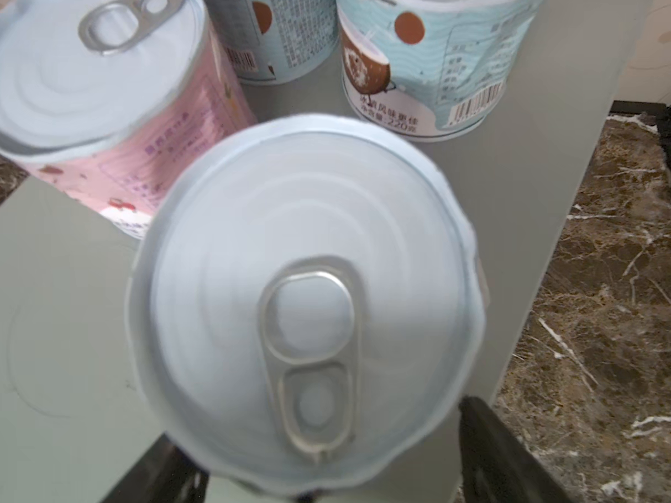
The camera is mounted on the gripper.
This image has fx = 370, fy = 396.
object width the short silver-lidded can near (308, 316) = 7 cm
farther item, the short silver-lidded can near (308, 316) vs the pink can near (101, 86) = the pink can
